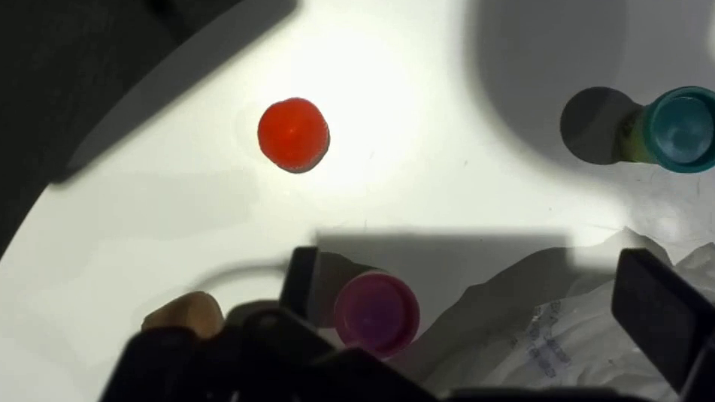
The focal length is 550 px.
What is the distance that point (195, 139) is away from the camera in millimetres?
382

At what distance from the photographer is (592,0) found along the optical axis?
370 mm

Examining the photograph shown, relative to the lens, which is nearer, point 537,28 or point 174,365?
point 174,365

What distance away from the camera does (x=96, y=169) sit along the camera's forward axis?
1.261 feet

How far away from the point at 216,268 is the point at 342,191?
104 millimetres

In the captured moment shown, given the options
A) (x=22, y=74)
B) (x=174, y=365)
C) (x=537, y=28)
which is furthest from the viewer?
(x=22, y=74)

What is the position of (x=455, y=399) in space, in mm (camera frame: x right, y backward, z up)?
(17, -96, -34)

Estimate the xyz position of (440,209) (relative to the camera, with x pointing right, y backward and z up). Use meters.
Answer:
(0.058, -0.382, -0.006)

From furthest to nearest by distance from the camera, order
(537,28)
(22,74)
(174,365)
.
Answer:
(22,74), (537,28), (174,365)

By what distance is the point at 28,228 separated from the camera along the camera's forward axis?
0.389 metres

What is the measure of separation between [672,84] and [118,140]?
0.382 m

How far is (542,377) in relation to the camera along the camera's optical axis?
0.326 metres

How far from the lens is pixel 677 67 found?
0.371 metres

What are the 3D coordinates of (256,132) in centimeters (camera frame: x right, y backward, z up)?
(-6.9, -38.1, 4.7)

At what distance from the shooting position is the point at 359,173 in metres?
0.382

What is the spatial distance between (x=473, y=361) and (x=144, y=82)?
291 millimetres

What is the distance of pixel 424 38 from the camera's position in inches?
14.75

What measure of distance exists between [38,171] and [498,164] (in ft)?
3.691

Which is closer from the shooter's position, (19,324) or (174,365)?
(174,365)

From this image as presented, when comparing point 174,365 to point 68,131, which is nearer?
point 174,365

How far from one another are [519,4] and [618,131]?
0.363 ft

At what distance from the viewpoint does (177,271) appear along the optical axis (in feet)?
1.276

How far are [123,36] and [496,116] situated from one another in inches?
40.47
